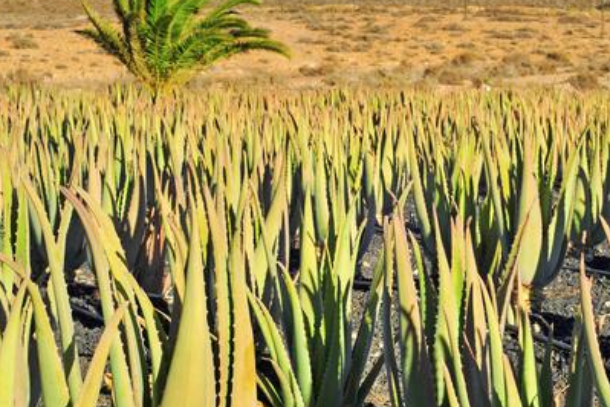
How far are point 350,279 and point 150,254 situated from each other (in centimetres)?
148

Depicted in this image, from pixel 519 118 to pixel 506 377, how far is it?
16.4ft

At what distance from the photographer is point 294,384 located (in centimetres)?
378

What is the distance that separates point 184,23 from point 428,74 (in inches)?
472

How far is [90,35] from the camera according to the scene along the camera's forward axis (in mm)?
15351

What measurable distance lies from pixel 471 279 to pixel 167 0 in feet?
38.2

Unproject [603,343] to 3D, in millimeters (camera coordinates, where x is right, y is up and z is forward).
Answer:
(1173, -551, 4933)

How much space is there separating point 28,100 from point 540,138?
4290 millimetres

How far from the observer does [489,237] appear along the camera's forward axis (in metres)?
5.21

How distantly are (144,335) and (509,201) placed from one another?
7.43 feet

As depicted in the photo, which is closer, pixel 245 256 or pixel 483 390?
pixel 483 390

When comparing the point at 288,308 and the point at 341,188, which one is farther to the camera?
the point at 341,188

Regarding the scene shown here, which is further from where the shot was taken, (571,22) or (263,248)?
(571,22)

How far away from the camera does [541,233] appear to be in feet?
16.5

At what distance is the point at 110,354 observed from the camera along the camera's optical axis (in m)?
2.98

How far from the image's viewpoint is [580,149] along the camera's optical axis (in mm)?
5761

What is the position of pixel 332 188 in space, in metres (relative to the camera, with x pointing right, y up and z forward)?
(0.11, 0.06, 5.02)

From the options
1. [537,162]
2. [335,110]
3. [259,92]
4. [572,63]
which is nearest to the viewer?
[537,162]

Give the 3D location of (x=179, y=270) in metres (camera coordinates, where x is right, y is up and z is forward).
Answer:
(-0.33, -0.17, 3.33)

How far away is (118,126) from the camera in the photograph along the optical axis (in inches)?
283

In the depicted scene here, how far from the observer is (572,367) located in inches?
117

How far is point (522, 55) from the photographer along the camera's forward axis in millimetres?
29078

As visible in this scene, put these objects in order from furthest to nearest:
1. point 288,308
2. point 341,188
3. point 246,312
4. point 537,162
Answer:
1. point 537,162
2. point 341,188
3. point 288,308
4. point 246,312
